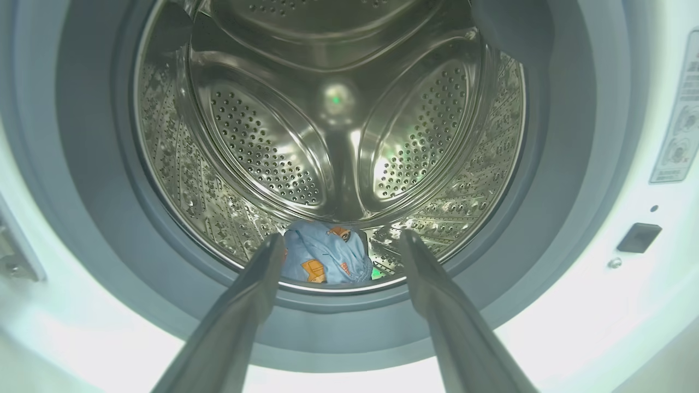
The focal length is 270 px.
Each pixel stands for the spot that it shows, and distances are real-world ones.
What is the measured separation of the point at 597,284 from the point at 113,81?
1.087ft

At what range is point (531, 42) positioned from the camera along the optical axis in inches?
5.70

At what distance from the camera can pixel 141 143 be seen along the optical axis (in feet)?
0.581

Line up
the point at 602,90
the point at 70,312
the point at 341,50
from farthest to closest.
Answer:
the point at 341,50 → the point at 70,312 → the point at 602,90

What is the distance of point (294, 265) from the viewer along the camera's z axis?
0.353m

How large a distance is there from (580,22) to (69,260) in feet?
0.947

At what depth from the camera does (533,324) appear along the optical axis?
8.28 inches

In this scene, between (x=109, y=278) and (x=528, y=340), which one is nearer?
(x=109, y=278)

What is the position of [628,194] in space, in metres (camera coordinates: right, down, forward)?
(0.166, -0.011, 0.152)

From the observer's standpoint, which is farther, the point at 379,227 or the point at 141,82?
the point at 379,227

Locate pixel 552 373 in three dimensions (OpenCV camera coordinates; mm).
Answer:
(174, 138, 221)

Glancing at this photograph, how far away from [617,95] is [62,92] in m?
0.248

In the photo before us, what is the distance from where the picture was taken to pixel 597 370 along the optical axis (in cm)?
22.5

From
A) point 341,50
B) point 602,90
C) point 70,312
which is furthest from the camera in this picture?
point 341,50

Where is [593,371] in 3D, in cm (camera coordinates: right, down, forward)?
(21.6, 14.1, 22.4)

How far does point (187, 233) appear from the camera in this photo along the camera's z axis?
8.97 inches

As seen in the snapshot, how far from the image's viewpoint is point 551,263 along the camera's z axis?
0.174 m

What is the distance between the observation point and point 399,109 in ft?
1.481

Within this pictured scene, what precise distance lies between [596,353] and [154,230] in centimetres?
35.2

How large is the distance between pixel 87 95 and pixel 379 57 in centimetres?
37.9

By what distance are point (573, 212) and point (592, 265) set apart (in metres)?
0.053

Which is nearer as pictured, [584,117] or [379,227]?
[584,117]

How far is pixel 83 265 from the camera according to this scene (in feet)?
0.494
